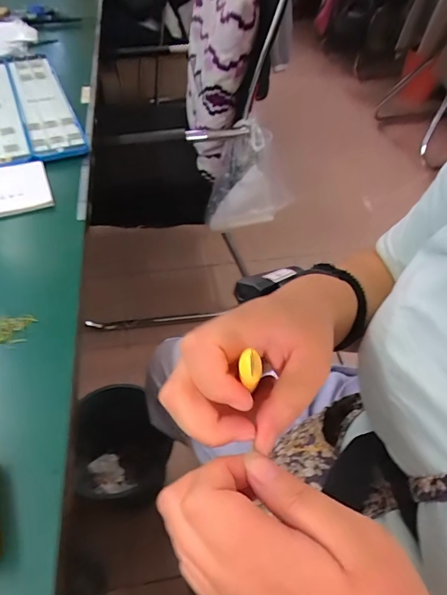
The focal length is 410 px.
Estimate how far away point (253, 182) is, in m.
0.931
